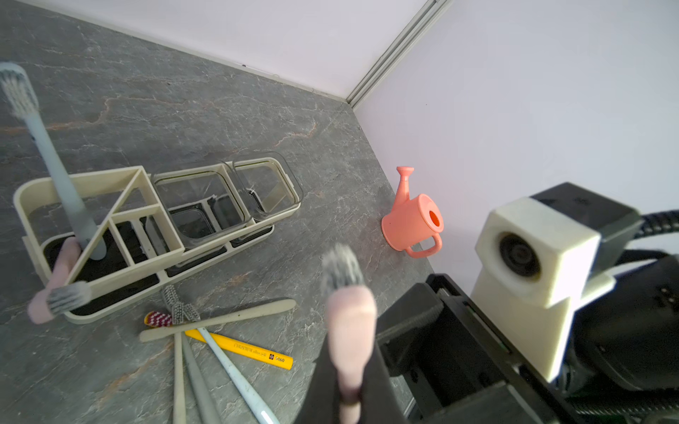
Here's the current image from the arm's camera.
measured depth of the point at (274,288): 354 mm
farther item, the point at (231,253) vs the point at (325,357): the point at (231,253)
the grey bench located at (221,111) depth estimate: 435 mm
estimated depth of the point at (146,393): 226 mm
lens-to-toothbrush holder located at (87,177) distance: 180 mm
